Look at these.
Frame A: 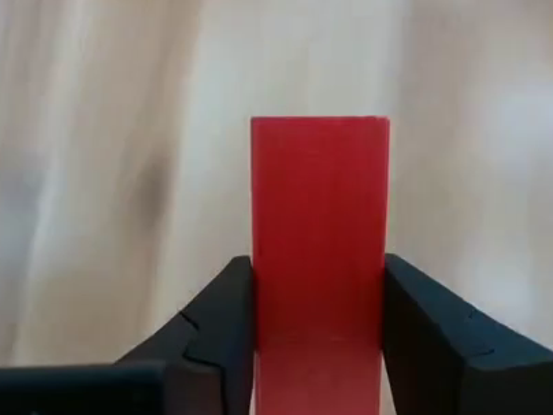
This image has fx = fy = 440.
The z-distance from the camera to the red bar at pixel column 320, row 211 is 3.5 inches.
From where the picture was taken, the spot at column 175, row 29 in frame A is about 7.0 inches away.
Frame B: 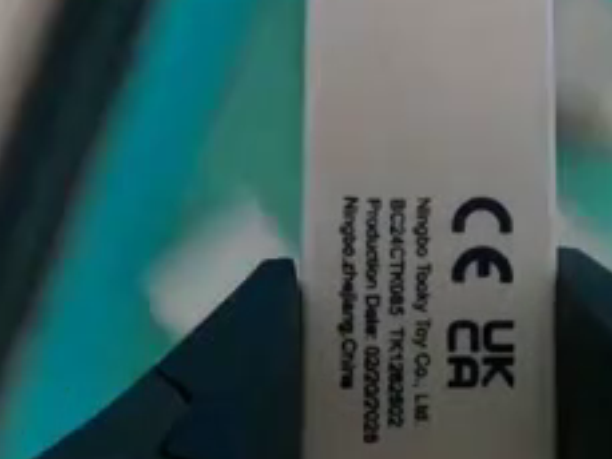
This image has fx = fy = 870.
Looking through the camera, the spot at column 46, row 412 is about 6.5 inches away.
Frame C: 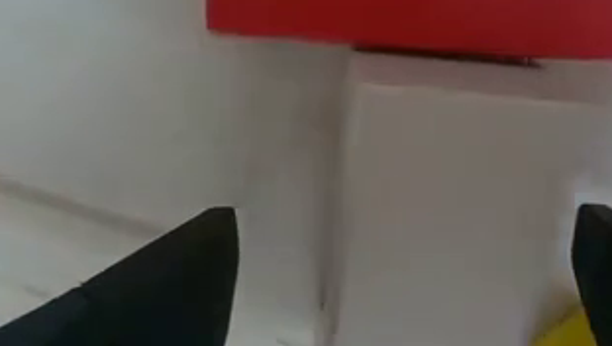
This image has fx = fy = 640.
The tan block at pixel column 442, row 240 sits 3.8 inches from the camera.
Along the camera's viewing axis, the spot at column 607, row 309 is 3.7 inches out.
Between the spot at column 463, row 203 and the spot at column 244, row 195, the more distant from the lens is the spot at column 244, row 195.
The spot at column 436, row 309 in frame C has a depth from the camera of 4.0 inches.
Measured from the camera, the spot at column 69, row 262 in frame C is 5.1 inches away.
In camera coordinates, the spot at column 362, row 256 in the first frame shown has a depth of 3.6 inches.
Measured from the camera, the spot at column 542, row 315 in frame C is 5.5 inches away.
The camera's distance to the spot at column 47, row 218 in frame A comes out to 6.1 inches.
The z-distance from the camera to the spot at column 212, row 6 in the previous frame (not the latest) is 7.3 inches.
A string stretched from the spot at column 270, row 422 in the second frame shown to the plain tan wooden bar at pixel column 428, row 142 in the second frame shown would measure 1.4 inches.
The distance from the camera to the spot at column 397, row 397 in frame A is 3.4 inches.
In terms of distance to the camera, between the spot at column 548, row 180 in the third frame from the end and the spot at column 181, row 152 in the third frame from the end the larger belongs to the spot at column 548, row 180 in the third frame from the end.
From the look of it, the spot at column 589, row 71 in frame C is 4.6 inches from the camera.
